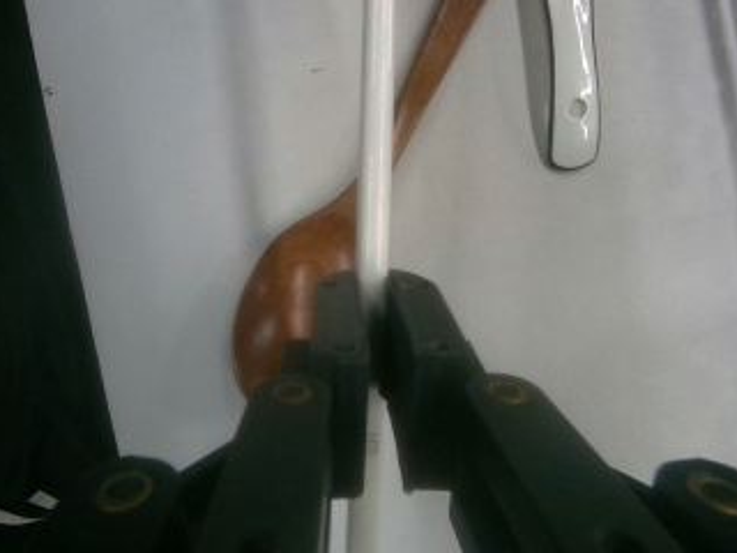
What's the length of the vector from point (694, 273) to the white chopstick at (374, 139), in inches? Roughly is fine.

7 in

Compute the norm of the vector from point (5, 63) to point (208, 86). Use inches. Roughly is fine.

3 in

How far does point (694, 273) lie from the point of view of this shot, in inches? Roughly is fine.

8 in

Estimate depth: point (5, 63). Use inches. Roughly is fine.

6 in

Find the distance between point (102, 44) and the camera. Use inches. Roughly is fine.

6 in

is the camera less than 6 in away from the white chopstick at (374, 139)

yes

What's the camera depth reading for point (268, 247), in inches? Roughly is fine.

6 in

